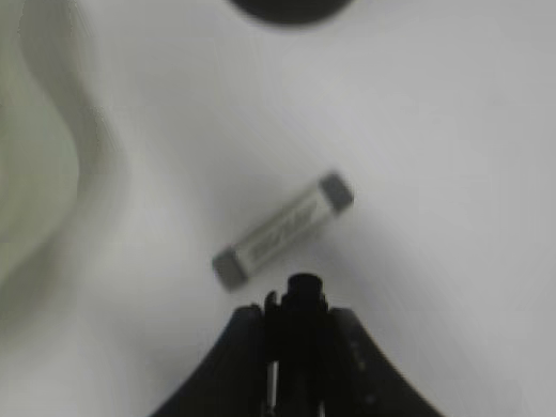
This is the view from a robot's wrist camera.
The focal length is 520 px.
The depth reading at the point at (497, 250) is 0.25m.
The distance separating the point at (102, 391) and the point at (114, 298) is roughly 0.04m.
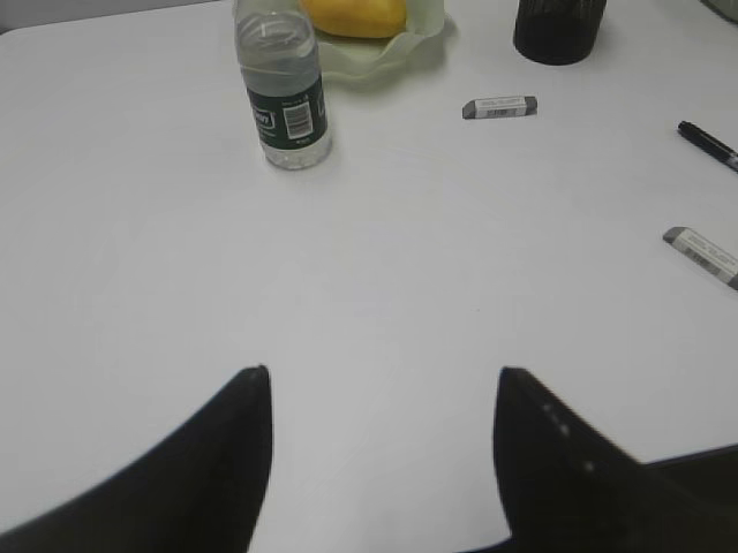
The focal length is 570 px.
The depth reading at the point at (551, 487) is 0.09m.
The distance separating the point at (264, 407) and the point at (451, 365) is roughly 0.27m.
